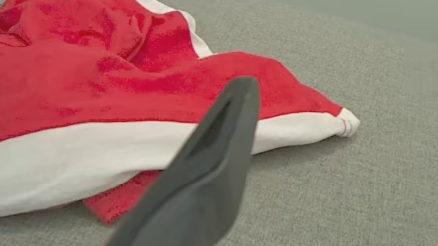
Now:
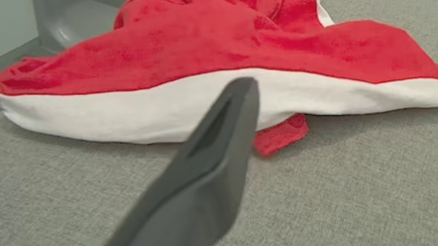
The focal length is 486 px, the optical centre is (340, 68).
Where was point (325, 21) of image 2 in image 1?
[201, 50]
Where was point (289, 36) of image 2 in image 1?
[143, 77]
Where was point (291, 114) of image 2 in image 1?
[135, 172]
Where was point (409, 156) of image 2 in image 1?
[282, 202]
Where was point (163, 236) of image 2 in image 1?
on the gripper
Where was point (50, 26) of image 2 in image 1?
out of view
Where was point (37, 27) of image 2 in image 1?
out of view
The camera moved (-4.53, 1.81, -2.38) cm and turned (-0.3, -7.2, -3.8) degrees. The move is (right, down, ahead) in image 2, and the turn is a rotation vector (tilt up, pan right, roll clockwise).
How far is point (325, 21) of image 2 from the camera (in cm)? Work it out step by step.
In image 1: (201, 50)
Lens distortion: small
Corrected for the turn = (201, 50) rotated by (0.3, 7.2, 3.8) degrees = (267, 41)
Shift in x = 267 - 325 = -58 px
Pixels from centre = 267 - 340 = -73 px
Depth = (focal length · move right - pixels from centre · move ahead) / shift = (486 · (-4.53) - (-73) · (-2.38)) / (-58) = (-2201.58 - 173.74) / (-58) = -2375.32 / (-58) = 41.0 cm
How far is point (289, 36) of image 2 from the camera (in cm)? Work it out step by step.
In image 1: (143, 77)
Lens distortion: small
Corrected for the turn = (143, 77) rotated by (0.3, 7.2, 3.8) degrees = (211, 64)
Shift in x = 211 - 289 = -78 px
Pixels from centre = 211 - 340 = -129 px
Depth = (focal length · move right - pixels from centre · move ahead) / shift = (486 · (-4.53) - (-129) · (-2.38)) / (-78) = (-2201.58 - 307.02) / (-78) = -2508.6 / (-78) = 32.2 cm
